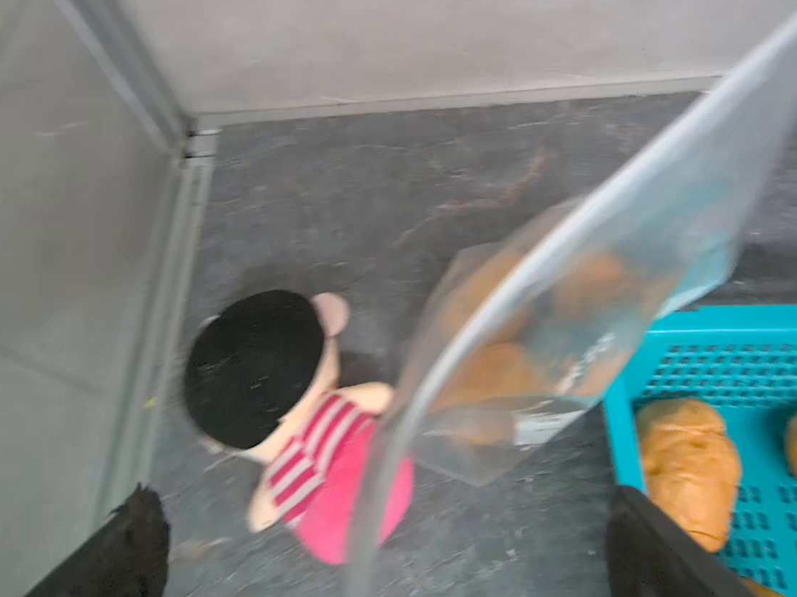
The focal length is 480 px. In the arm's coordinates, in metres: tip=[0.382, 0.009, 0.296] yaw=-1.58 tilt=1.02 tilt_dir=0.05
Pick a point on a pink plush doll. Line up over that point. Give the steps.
Pink plush doll: at (266, 401)
Where the gripper would land: (426, 553)
Error right in the image ~ -0.103 m
Error up in the image ~ 0.081 m
Image right, in the arm's axes = (cos(yaw), sin(yaw)) = (cos(-1.58), sin(-1.58)) = (-0.009, -1.000)
Image up, in the arm's axes = (-sin(yaw), cos(yaw)) = (1.000, -0.009)
Move = error right * image right + error up * image up = -0.103 * (-0.009, -1.000) + 0.081 * (1.000, -0.009) = (0.082, 0.102) m
Target = tip + move = (0.382, 0.009) + (0.082, 0.102) = (0.464, 0.111) m
Distance to move = sqrt(0.082**2 + 0.102**2) = 0.131 m
Already lined up (within 0.02 m)? 0.131 >= 0.02, so no
